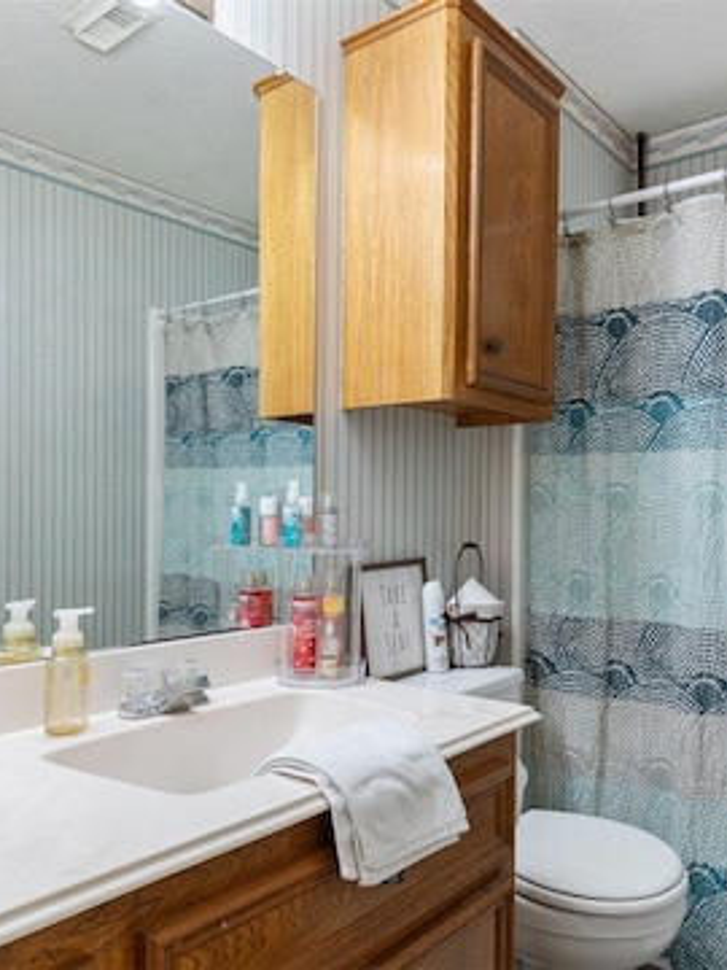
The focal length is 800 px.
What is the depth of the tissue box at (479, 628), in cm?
195.5
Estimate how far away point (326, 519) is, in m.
1.635
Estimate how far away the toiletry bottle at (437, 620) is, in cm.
188.8
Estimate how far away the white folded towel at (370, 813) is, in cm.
101.3
